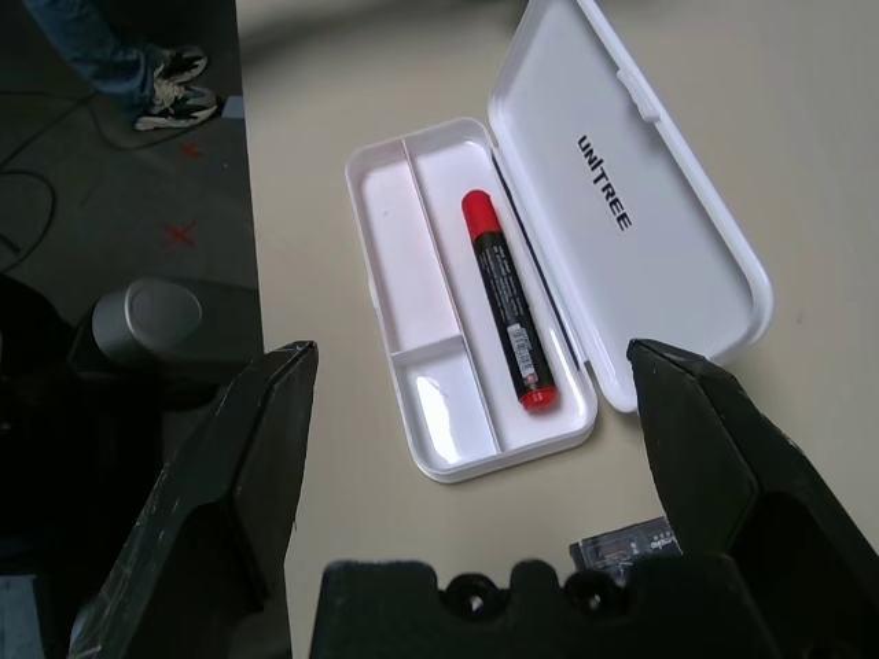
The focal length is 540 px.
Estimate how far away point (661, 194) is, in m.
0.20
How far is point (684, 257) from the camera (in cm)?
19.4
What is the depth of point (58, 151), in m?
1.56
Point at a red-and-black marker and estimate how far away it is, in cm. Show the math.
Position in the image: (526, 357)
Edges: (491, 305), (523, 294)
Apparent span = sqrt((523 - 491)^2 + (305 - 294)^2) = 34 px
Physical span: about 1.6 cm
Depth = focal length * physical span / apparent span = 540 * 1.6 / 34 = 25.4 cm
